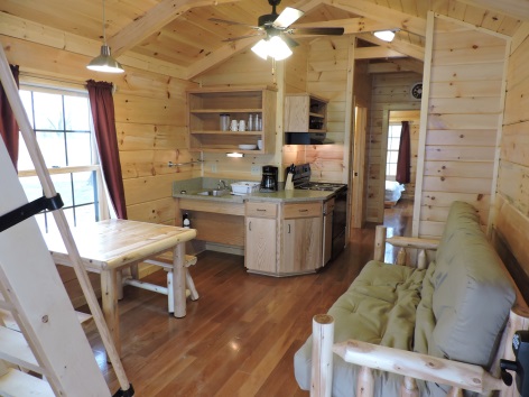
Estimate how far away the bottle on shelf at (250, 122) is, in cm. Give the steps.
Edges: (250, 113), (250, 131)
True size ≈ 20.5 cm
Apparent size = 131 − 113 = 18 px
Focal length ≈ 390 px
Distance = focal length × true size / apparent size = 390 × 20.5 / 18 = 444.2 cm
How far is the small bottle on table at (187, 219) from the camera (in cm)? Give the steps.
Edges: (186, 212), (186, 228)
True size ≈ 18.4 cm
Apparent size = 228 − 212 = 16 px
Distance = focal length × true size / apparent size = 390 × 18.4 / 16 = 448.5 cm
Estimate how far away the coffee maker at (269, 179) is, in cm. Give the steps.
Edges: (269, 164), (269, 191)
True size ≈ 30.3 cm
Apparent size = 191 − 164 = 27 px
Distance = focal length × true size / apparent size = 390 × 30.3 / 27 = 437.7 cm
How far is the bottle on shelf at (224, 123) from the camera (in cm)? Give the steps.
Edges: (224, 113), (224, 131)
True size ≈ 20.5 cm
Apparent size = 131 − 113 = 18 px
Distance = focal length × true size / apparent size = 390 × 20.5 / 18 = 444.2 cm
